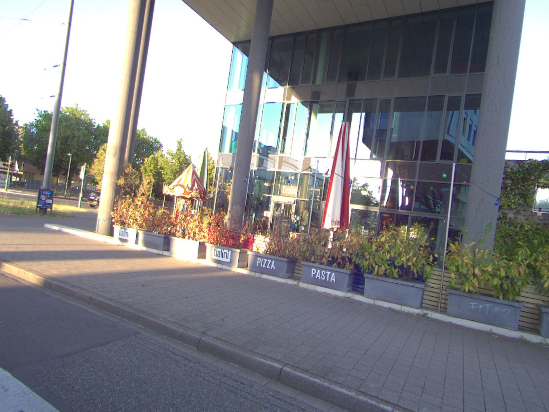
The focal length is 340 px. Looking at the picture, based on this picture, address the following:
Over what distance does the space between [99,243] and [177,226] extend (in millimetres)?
2594

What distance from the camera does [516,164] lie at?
16764mm

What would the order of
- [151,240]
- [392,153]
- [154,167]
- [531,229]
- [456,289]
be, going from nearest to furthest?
[456,289] < [151,240] < [392,153] < [531,229] < [154,167]

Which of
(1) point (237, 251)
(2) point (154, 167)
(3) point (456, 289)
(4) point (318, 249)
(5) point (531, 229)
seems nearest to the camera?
(3) point (456, 289)

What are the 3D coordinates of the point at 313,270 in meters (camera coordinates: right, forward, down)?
(0.79, 6.81, 1.25)

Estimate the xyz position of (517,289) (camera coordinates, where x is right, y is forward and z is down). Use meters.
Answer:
(3.79, 5.29, 1.25)

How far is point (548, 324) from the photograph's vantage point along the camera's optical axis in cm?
497

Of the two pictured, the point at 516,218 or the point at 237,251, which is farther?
the point at 516,218

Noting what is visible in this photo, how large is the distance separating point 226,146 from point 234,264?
1270 cm

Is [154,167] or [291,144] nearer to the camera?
[291,144]

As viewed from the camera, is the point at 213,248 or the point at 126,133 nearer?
the point at 213,248

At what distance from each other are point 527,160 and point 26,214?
947 inches

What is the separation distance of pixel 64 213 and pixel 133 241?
13802 mm

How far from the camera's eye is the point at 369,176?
15.1 metres

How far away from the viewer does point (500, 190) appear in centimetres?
737

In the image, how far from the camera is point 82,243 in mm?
9217

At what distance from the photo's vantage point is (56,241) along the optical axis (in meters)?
9.00

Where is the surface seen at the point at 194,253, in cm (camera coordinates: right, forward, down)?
(-198, 833, 113)

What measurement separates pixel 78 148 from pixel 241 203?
59.0 metres

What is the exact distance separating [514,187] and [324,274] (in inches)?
585

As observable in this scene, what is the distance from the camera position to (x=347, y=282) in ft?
21.1

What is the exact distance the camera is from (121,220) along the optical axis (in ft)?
32.7

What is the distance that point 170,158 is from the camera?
3071 cm
